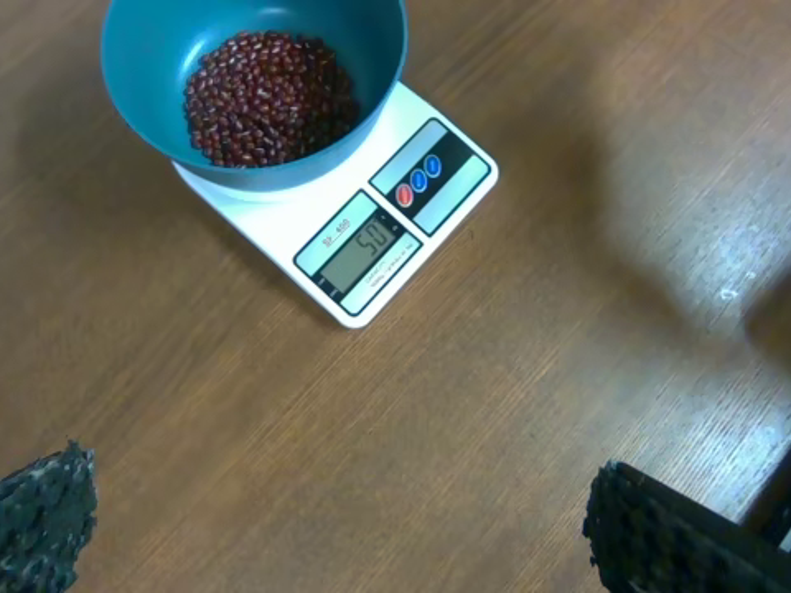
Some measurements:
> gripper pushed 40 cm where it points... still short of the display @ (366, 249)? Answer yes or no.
no
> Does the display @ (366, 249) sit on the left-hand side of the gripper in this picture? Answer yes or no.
no
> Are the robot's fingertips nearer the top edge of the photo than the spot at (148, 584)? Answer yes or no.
yes
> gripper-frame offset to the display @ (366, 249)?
right 1.1 cm, then down 5.3 cm, then forward 25.6 cm
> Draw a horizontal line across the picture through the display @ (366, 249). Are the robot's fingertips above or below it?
below
